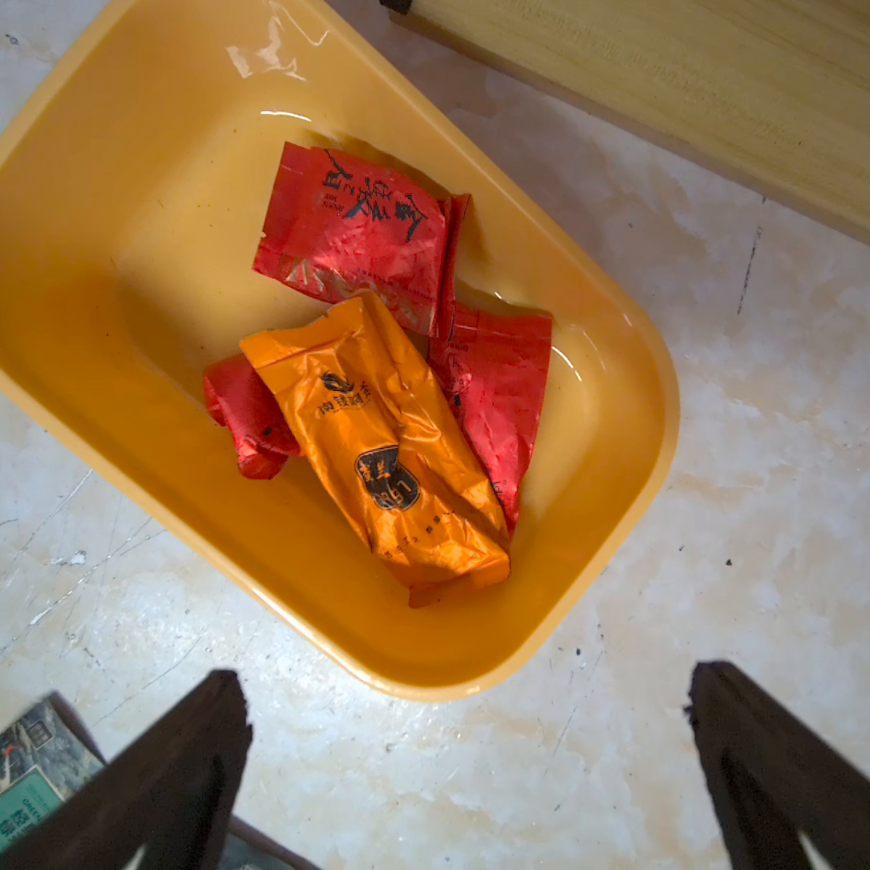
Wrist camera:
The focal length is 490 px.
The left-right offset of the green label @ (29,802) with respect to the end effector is 21cm to the left.
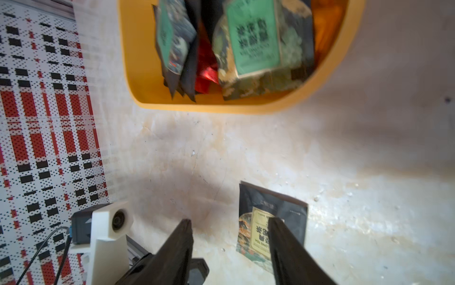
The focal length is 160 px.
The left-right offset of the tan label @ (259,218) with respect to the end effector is 4cm to the right.
